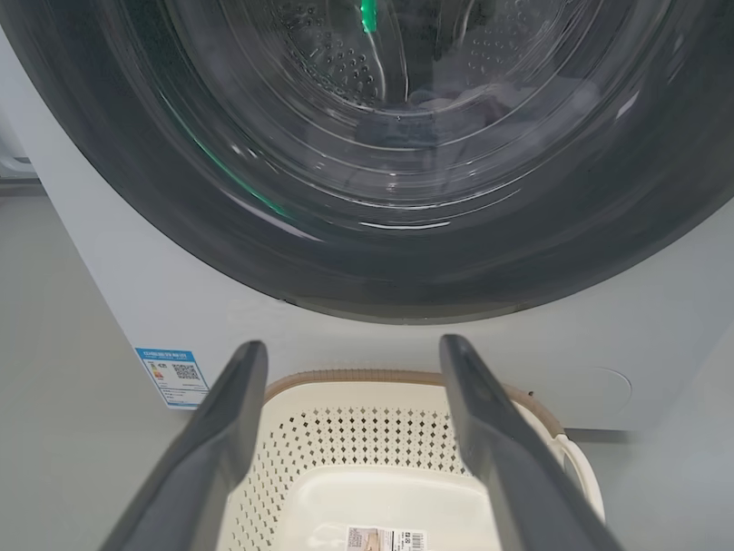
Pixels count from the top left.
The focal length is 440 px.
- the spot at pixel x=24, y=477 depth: 491 mm.
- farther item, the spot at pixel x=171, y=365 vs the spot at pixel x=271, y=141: The spot at pixel x=171, y=365.
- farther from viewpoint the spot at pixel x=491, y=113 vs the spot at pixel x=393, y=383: The spot at pixel x=393, y=383.
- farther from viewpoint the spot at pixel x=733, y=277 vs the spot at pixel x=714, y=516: The spot at pixel x=714, y=516.
